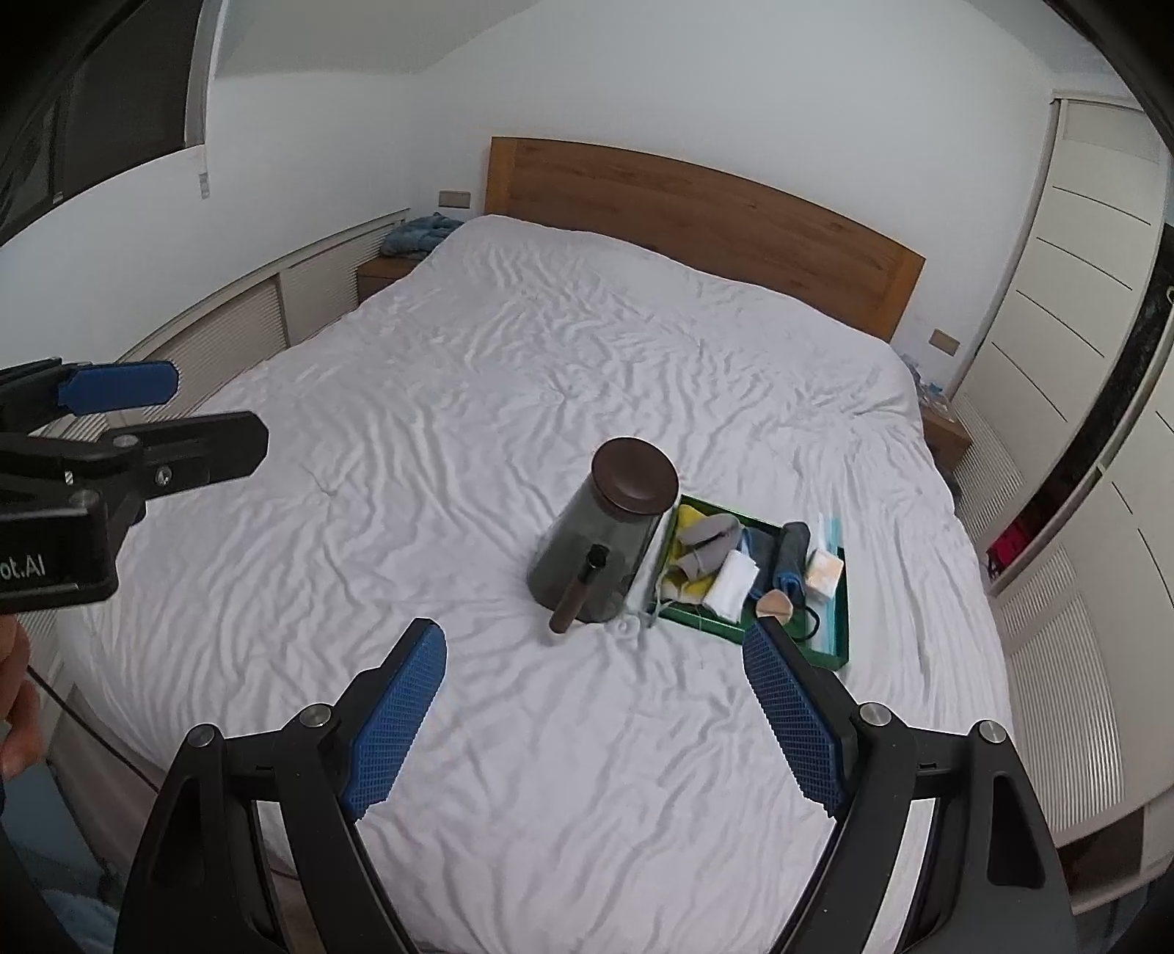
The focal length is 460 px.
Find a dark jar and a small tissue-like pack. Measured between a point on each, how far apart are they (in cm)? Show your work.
Dark jar: pixel (602, 536), depth ≈ 43.2 cm
Small tissue-like pack: pixel (826, 569), depth ≈ 58.9 cm
Offset in the image plane ≈ 33.4 cm
Depth offset = 58.9 - 43.2 = 15.7 cm
Straight-line distance = sqrt(offset in the image plane^2 + depth offset^2) = sqrt(33.4^2 + 15.7^2) = 36.9 cm
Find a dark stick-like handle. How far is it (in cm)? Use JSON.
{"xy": [580, 595], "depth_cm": 43.3}
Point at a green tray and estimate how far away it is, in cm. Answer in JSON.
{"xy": [837, 639], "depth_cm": 55.1}
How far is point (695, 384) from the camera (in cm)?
96.1
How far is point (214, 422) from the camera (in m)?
0.078
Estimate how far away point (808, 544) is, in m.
0.624
